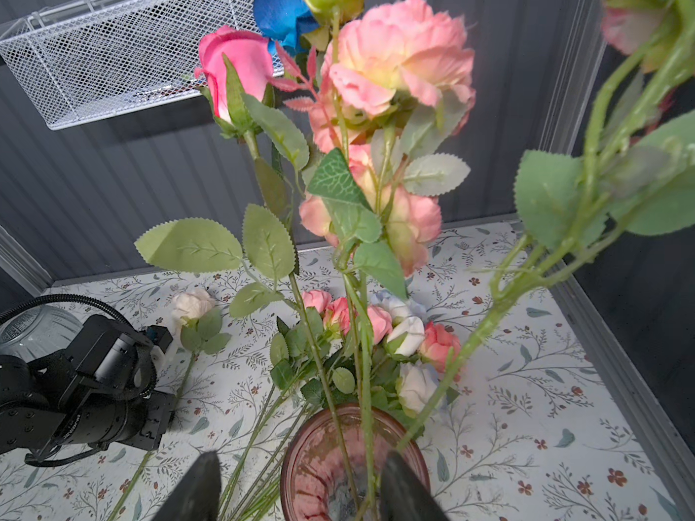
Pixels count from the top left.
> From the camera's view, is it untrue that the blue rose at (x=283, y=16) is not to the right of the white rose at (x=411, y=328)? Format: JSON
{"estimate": "no"}
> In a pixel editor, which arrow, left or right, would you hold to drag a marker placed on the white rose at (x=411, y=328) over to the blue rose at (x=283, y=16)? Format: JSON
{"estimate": "left"}
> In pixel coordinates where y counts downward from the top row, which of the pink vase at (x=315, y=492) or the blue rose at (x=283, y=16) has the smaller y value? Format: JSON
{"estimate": "the blue rose"}
